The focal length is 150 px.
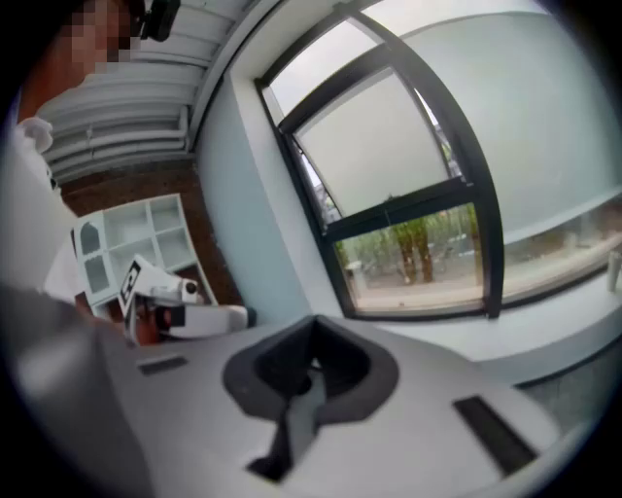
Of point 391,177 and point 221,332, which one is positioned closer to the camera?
point 221,332

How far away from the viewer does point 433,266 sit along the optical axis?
0.768 m

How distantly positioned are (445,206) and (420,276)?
0.528 meters

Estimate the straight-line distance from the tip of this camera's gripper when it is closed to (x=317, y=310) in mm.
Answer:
791

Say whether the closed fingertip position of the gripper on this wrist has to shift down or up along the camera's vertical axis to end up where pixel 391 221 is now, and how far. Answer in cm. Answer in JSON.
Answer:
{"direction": "up", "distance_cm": 17.0}

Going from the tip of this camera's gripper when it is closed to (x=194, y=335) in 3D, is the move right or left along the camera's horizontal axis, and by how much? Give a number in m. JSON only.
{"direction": "left", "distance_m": 0.093}

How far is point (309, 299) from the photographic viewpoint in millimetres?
799

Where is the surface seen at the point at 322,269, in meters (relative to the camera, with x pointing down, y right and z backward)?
(0.166, 0.048, -0.949)

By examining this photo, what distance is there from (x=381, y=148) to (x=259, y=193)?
31.29 inches

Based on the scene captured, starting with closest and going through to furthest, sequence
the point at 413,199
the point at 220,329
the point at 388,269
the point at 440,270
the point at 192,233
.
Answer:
the point at 220,329
the point at 413,199
the point at 440,270
the point at 388,269
the point at 192,233

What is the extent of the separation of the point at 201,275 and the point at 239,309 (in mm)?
1376

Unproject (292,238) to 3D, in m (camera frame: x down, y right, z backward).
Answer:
(-0.033, -0.128, -0.809)

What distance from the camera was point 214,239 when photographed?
1.499m

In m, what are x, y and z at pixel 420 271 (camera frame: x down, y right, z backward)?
(0.180, 0.698, -0.841)

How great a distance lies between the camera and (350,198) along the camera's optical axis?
3.518 feet

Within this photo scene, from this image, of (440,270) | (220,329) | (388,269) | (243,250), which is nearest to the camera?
(220,329)

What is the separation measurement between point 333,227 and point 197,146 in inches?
77.13

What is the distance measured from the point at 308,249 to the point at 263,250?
29.0 centimetres

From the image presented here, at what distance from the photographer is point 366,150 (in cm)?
82.0

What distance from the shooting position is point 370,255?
3.389ft

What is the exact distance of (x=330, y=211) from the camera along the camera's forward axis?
45.77 inches

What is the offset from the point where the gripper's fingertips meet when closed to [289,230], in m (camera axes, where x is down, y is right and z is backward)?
(-0.135, -0.138, -0.704)

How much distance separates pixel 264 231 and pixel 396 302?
1076mm

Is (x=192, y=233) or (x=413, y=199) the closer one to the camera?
(x=413, y=199)

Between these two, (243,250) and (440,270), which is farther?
(243,250)

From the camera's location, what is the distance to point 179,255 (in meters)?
1.019

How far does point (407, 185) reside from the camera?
82.4 centimetres
